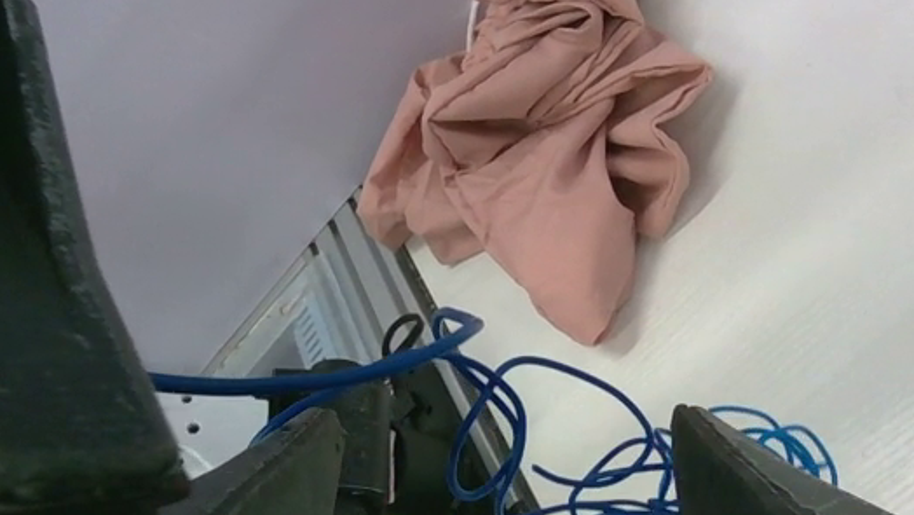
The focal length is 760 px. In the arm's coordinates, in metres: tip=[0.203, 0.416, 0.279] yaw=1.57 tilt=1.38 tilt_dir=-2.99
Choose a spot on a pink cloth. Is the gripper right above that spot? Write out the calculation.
Pink cloth: at (531, 164)
Going straight down, the gripper lands at: (500, 419)
Error right in the picture ≈ -0.145 m, after correcting for the viewing angle (in raw pixels, the point is right of the landing spot)
Error up in the picture ≈ 0.262 m
Picture right, in the arm's axes = (cos(yaw), sin(yaw)) = (cos(1.57), sin(1.57)) = (0.001, 1.000)
Picture up, in the arm's axes = (-sin(yaw), cos(yaw)) = (-1.000, 0.001)
Move = error right × picture right + error up × picture up = -0.145 × (0.001, 1.000) + 0.262 × (-1.000, 0.001) = (-0.262, -0.145) m
Goal = tip + move = (0.203, 0.416) + (-0.262, -0.145) = (-0.059, 0.271) m
Length of the move = √((-0.262)² + (-0.145)²) = 0.299 m
Lined up (within 0.02 m)? 0.299 ≥ 0.02, so no
